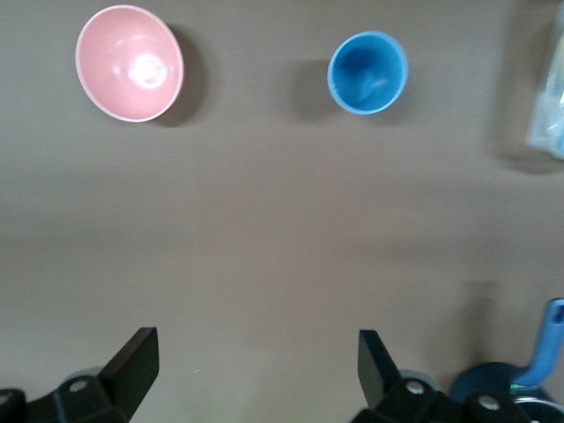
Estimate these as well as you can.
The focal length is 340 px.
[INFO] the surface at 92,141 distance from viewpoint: 51 centimetres
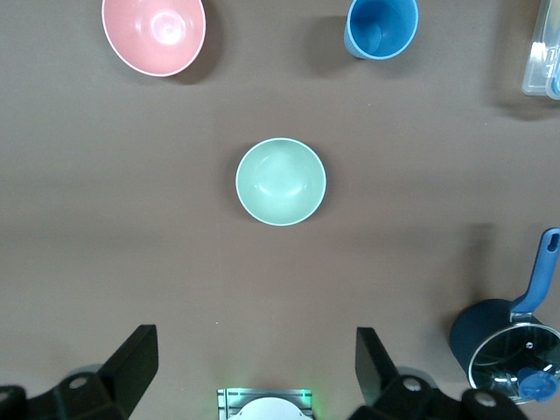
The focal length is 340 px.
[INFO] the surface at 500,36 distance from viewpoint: 50 centimetres
